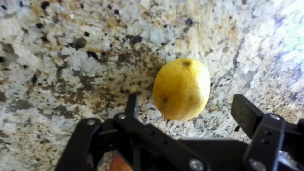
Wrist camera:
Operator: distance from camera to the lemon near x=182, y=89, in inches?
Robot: 6.4 inches from the camera.
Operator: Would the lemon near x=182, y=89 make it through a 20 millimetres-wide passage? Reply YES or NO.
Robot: NO
